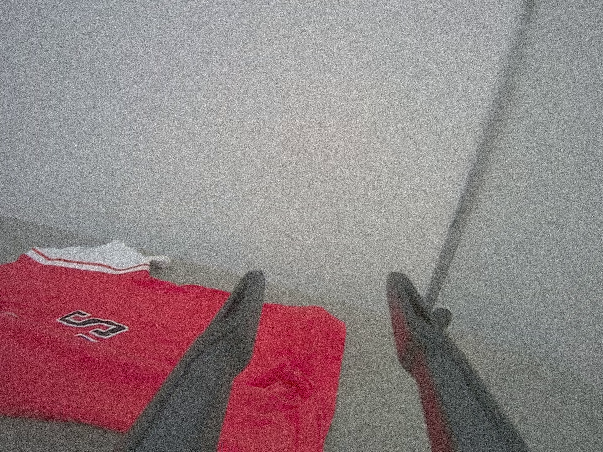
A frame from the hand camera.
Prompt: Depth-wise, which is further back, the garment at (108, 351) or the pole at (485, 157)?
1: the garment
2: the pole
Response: 2

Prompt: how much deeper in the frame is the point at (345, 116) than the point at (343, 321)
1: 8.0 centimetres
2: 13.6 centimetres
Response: 2

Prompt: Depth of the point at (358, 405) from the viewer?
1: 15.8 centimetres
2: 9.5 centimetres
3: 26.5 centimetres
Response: 3

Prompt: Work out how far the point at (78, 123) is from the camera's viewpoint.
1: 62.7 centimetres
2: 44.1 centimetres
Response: 1

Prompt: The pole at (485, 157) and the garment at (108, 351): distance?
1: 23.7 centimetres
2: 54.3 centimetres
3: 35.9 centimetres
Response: 2

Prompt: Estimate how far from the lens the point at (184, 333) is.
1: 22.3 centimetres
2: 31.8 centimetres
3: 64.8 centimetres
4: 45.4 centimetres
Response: 2

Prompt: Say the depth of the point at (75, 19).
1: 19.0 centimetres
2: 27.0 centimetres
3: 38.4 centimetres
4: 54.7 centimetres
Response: 4

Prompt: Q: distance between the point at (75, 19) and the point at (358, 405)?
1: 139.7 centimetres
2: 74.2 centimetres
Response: 2

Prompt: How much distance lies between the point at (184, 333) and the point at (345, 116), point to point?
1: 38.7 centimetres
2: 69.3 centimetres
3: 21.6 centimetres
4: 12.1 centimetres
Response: 1

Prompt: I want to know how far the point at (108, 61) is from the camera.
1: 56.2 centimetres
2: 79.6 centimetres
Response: 1

